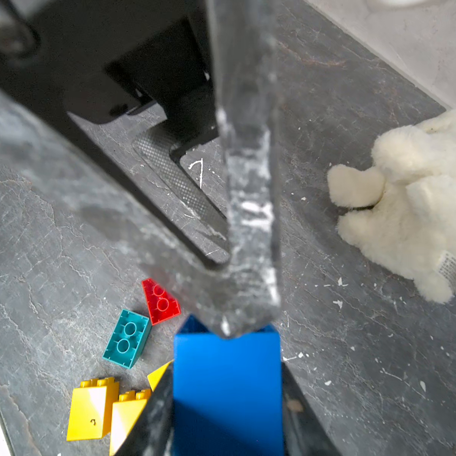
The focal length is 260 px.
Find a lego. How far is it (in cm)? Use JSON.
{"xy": [91, 404], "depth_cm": 23.5}
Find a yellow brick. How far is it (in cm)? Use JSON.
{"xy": [127, 409], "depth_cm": 23.4}
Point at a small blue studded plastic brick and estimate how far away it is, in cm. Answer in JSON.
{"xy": [124, 347], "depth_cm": 26.8}
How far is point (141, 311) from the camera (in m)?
0.29
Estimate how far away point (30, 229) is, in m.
0.33
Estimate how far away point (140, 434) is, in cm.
6.3
